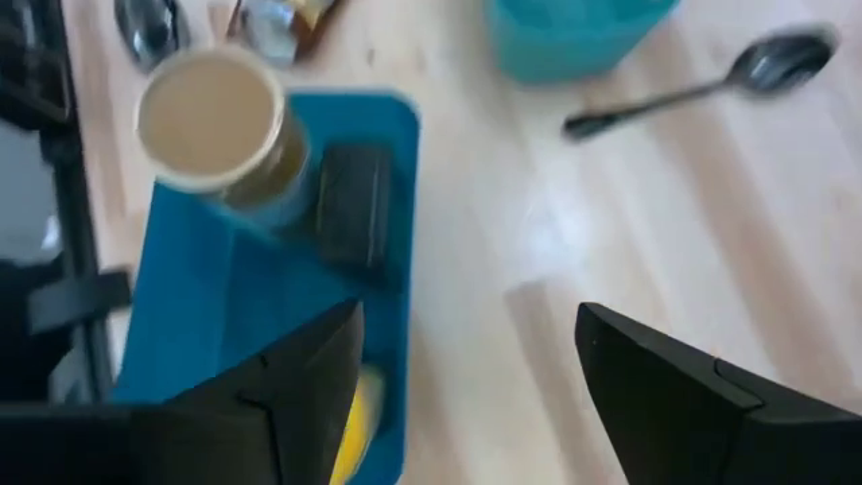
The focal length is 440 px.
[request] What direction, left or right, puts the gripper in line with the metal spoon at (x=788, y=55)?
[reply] Right.
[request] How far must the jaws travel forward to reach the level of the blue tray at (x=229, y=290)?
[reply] Around 137 millimeters.
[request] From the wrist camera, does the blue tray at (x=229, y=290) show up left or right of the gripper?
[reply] Left.
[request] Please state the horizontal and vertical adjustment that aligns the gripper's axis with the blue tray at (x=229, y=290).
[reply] 130 millimeters left; 61 millimeters down.
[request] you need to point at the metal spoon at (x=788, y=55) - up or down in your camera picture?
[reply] Up.
